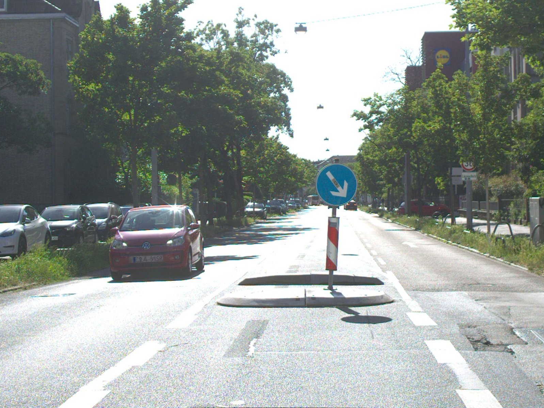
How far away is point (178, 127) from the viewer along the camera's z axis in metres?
36.3

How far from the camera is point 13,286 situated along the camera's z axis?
843 inches

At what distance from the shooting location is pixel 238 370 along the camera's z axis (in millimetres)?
10197

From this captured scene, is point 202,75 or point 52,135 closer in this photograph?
point 202,75

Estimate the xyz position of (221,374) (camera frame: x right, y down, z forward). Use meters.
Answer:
(-0.43, 1.45, 9.99)

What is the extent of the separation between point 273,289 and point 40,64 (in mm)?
45787

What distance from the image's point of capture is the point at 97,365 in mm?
10808

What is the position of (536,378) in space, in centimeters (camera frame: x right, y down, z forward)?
(217, 143, 958)

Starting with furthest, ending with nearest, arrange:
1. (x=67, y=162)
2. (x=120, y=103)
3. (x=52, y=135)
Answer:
(x=67, y=162), (x=52, y=135), (x=120, y=103)

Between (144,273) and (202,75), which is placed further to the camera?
(202,75)

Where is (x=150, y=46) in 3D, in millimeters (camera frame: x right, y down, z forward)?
(-3796, -4862, 36275)

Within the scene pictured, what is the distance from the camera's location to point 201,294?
1846 centimetres

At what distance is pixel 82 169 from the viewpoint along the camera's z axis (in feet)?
248

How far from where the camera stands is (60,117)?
239 feet

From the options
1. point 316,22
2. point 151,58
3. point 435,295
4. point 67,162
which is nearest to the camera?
point 435,295

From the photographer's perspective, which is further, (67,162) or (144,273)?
(67,162)

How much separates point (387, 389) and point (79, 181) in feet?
222

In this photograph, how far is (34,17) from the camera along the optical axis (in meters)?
72.8

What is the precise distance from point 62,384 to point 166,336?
3.09m

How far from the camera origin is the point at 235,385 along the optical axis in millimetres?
9311

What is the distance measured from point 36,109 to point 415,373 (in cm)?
5577

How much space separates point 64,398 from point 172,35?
29.5 metres

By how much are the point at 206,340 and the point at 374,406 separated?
13.6ft
